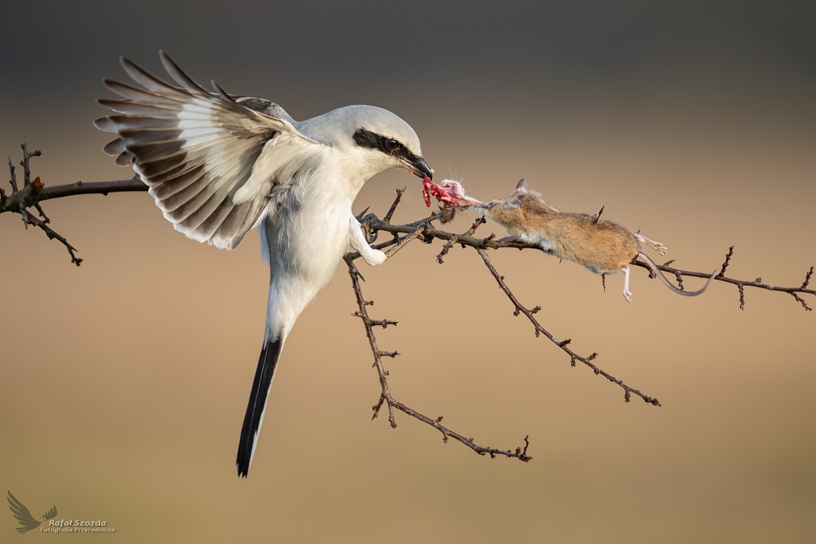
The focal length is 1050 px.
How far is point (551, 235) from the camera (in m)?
0.654
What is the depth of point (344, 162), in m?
0.656
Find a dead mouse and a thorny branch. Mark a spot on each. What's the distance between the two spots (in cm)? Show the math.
Dead mouse: at (576, 236), depth ≈ 64.1 cm
Thorny branch: at (385, 382), depth ≈ 61.4 cm
Offset across the image ≈ 14.5 cm
Depth offset = 64.1 − 61.4 = 2.7 cm
Total distance = √(offset across the image² + depth offset²) = √(14.5² + 2.7²) = 14.7 cm
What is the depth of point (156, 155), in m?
0.609
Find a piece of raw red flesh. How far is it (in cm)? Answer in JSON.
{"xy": [446, 193], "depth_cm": 71.1}
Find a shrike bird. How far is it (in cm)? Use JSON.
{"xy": [257, 185], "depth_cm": 65.9}
